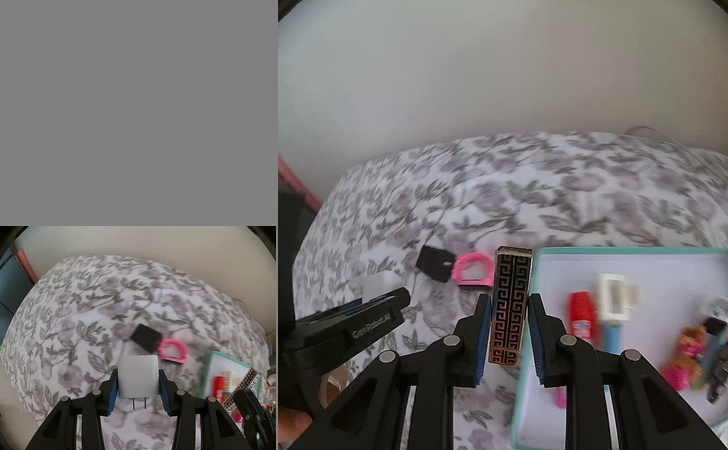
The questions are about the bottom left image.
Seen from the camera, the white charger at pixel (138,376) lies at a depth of 4 in.
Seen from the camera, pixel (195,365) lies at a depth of 8 in.
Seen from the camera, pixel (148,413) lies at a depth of 7 in.
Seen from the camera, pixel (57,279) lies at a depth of 13 in.
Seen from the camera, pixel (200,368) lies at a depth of 8 in.
